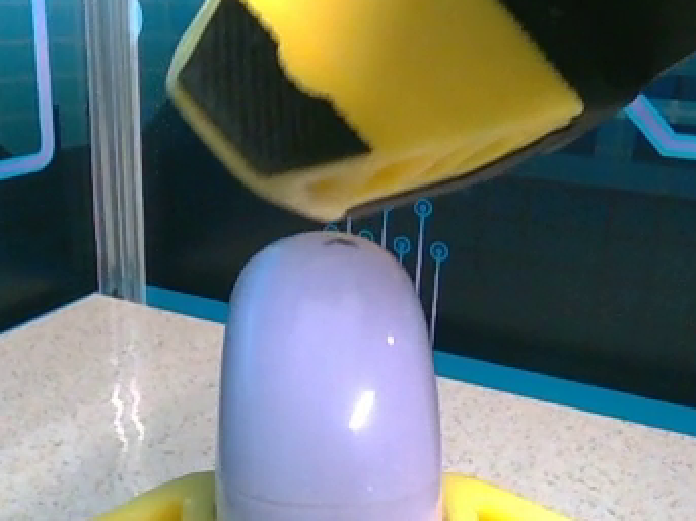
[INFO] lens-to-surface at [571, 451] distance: 57.6 cm
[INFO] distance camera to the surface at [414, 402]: 6.8 cm
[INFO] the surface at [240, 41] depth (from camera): 8.0 cm
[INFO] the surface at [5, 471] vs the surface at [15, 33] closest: the surface at [5, 471]
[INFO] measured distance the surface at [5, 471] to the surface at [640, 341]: 50.1 cm
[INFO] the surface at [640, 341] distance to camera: 66.9 cm
